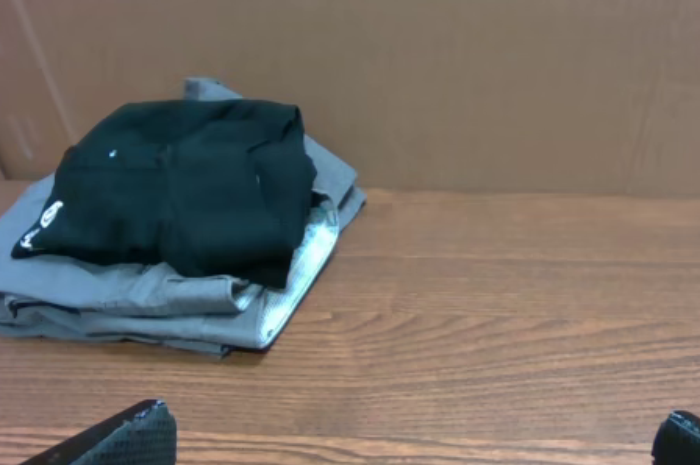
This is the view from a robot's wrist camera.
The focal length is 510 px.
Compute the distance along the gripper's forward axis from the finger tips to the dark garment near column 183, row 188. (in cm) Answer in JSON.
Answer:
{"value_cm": 28.7}
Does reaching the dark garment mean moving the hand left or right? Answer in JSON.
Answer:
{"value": "left"}
